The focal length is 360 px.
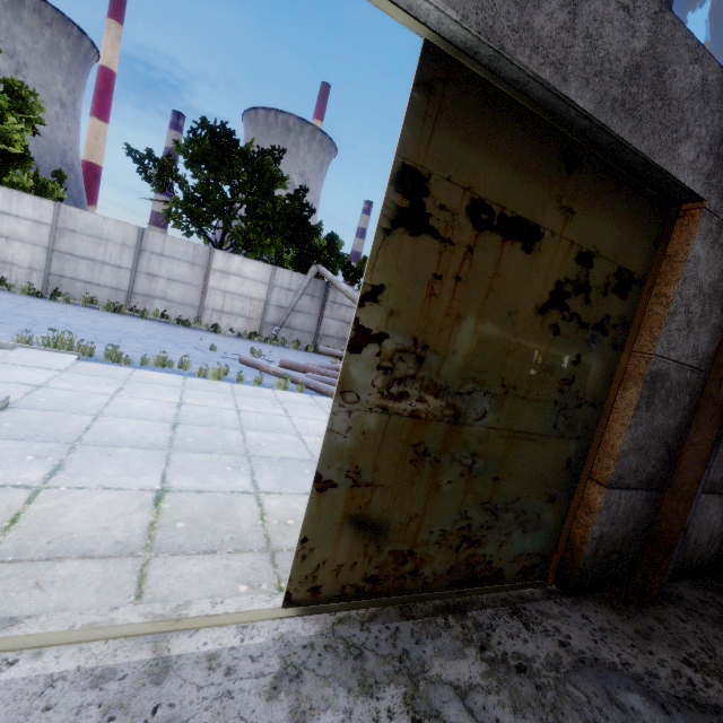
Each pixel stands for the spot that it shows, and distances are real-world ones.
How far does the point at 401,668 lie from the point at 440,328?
2.30 metres

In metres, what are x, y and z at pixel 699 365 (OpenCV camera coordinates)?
(3.43, 0.04, 3.66)

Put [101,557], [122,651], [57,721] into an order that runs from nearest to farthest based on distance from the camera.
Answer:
[57,721] < [122,651] < [101,557]

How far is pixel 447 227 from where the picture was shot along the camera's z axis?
248cm

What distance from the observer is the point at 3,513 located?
117 inches

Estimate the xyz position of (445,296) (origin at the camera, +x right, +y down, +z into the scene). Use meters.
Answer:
(0.60, -0.46, 2.59)

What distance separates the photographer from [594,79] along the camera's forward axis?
244 centimetres

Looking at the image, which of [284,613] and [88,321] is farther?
[88,321]

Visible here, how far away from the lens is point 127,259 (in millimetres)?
15602

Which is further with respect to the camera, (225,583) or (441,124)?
(225,583)

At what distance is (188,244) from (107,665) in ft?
57.1

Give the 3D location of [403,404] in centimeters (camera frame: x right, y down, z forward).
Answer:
(31, 32, 264)

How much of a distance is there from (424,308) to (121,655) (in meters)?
2.75

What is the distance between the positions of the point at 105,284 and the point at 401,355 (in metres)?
17.5

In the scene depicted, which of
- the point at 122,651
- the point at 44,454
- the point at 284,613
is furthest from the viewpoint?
the point at 44,454

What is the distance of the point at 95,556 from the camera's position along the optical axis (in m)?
2.78

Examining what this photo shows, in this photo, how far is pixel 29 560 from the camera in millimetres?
2596

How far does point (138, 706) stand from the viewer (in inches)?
71.7

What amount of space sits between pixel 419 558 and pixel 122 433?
417 cm

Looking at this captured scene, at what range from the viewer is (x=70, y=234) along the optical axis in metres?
14.7

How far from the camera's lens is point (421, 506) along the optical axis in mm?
2904

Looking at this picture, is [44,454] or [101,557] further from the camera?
[44,454]

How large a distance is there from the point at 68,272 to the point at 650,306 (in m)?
19.0
